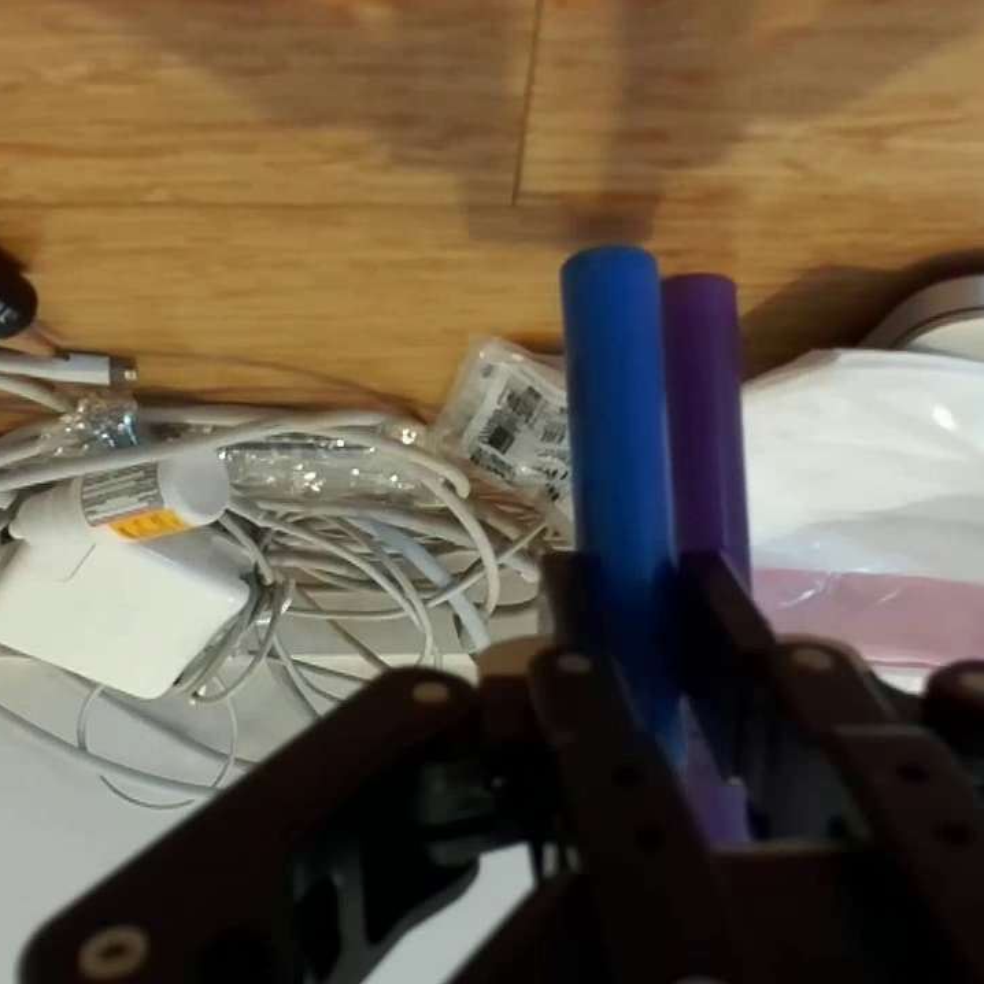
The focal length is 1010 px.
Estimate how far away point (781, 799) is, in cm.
11.5
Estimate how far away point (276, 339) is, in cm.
23.5
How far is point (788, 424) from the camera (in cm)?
23.2
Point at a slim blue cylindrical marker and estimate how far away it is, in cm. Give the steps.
Position in the image: (614, 365)
Endpoints: (574, 507), (670, 502)
Apparent span = sqrt((670 - 574)**2 + (507 - 502)**2) = 96 px
Physical span ~ 1.6 cm
Depth = focal length * physical span / apparent span = 1010 * 1.6 / 96 = 16.8 cm
